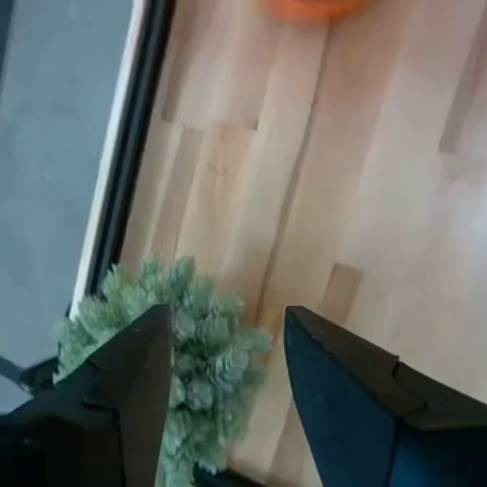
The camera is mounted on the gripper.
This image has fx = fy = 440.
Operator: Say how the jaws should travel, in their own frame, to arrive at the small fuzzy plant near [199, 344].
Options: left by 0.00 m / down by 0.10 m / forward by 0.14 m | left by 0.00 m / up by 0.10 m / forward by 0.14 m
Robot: left by 0.00 m / down by 0.10 m / forward by 0.14 m
